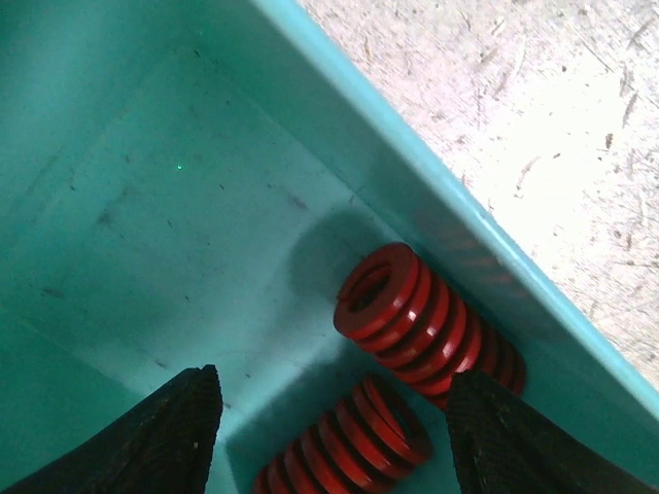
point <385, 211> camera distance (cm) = 10.7
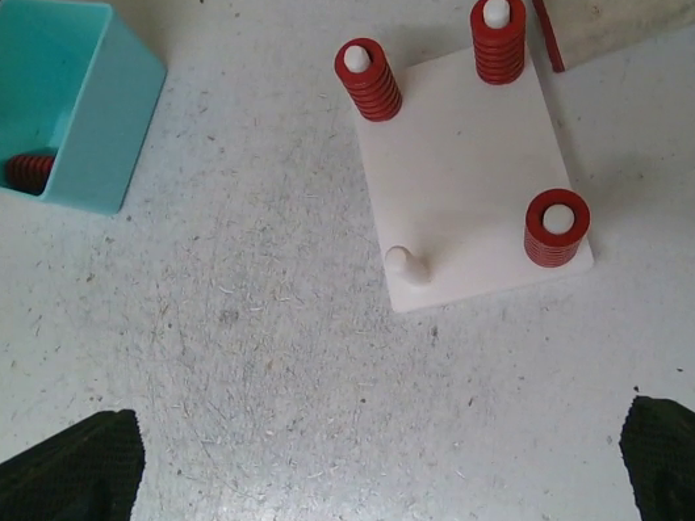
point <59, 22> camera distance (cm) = 39.2
